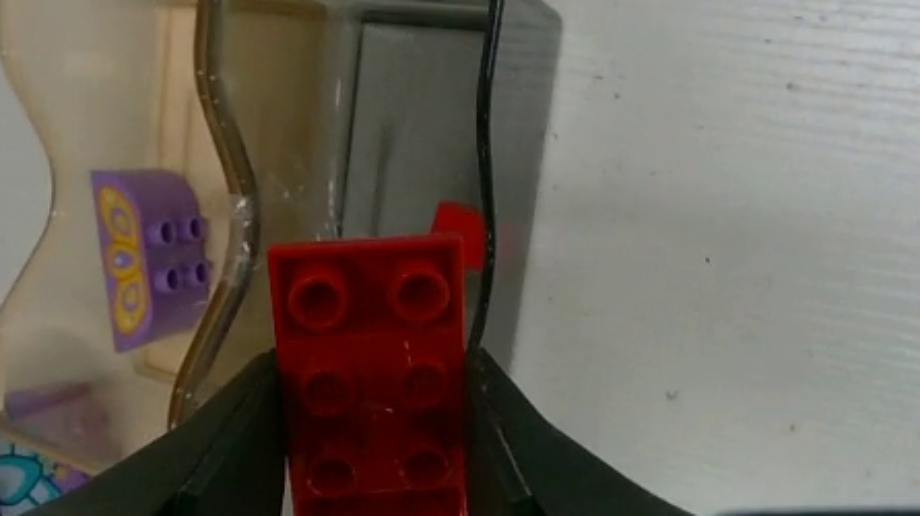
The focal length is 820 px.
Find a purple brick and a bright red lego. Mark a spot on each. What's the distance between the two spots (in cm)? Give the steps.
Purple brick: at (147, 215), depth ≈ 27.1 cm
Bright red lego: at (368, 310), depth ≈ 13.4 cm
Gap in the image plane ≈ 8.3 cm
Depth gap = 27.1 - 13.4 = 13.7 cm
Total distance = sqrt(gap in the image plane^2 + depth gap^2) = sqrt(8.3^2 + 13.7^2) = 16.0 cm
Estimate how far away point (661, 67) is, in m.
0.23
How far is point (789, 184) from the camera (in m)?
0.21
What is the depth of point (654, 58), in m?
0.23
